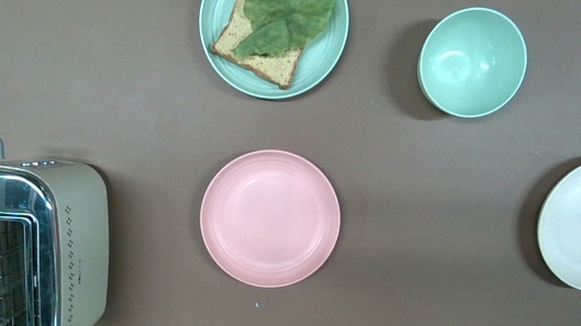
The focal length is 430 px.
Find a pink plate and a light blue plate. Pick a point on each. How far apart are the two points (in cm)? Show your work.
Pink plate: pixel (270, 210), depth ≈ 62.6 cm
Light blue plate: pixel (324, 51), depth ≈ 58.2 cm
Offset in the image plane ≈ 23.0 cm
Depth offset = 62.6 - 58.2 = 4.4 cm
Total distance = sqrt(offset in the image plane^2 + depth offset^2) = sqrt(23.0^2 + 4.4^2) = 23.4 cm
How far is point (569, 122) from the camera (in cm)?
59.4
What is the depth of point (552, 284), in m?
0.63
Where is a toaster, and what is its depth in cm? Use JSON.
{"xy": [35, 213], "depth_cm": 45.5}
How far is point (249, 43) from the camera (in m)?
0.56
